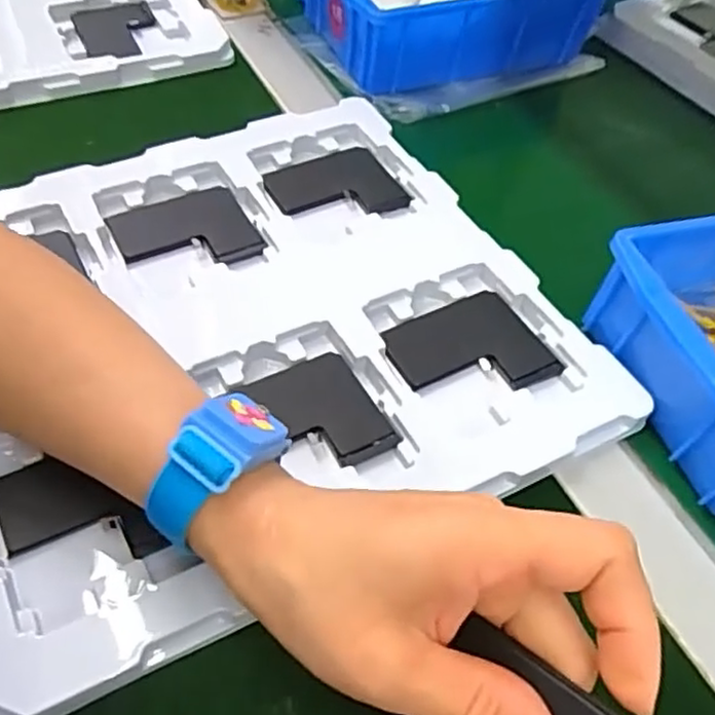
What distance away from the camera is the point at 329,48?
54.2cm

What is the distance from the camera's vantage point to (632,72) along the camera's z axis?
0.58 meters

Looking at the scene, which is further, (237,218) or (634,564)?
(237,218)

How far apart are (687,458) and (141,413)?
0.26 m

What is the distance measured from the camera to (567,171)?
0.54 metres

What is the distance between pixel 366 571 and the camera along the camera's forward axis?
7.65 inches

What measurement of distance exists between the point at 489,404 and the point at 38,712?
0.24m

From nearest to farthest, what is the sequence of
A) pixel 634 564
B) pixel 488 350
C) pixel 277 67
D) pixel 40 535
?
pixel 634 564
pixel 40 535
pixel 488 350
pixel 277 67

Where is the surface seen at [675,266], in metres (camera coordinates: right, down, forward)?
(0.167, -0.049, 0.395)

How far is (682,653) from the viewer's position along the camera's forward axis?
0.984 ft

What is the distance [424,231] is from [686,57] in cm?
30.4

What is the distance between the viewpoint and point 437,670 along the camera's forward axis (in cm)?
19.2

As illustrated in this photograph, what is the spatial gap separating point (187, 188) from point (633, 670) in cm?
34.1

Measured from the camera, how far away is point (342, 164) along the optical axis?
1.485 ft

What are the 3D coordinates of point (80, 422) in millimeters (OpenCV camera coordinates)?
(-101, 24, 241)

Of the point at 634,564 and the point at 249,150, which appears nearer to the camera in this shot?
the point at 634,564

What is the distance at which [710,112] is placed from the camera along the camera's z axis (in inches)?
21.36

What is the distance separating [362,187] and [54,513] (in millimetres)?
269

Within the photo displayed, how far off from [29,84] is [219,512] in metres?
0.37

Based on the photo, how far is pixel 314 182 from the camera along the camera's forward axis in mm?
438

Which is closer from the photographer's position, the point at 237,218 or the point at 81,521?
the point at 81,521

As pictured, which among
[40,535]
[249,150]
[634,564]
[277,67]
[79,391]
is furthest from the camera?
[277,67]

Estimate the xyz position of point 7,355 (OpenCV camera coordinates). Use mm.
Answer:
(-130, -1, 242)
